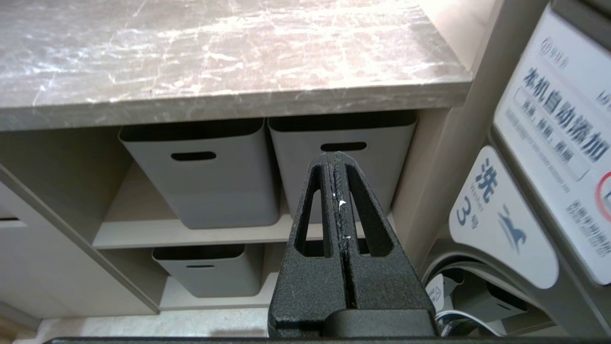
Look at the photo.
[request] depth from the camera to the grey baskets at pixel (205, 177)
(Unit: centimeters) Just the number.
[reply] 58.6
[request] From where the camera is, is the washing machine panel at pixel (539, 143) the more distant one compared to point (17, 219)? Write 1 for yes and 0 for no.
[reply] 0
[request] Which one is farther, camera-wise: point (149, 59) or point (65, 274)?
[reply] point (65, 274)
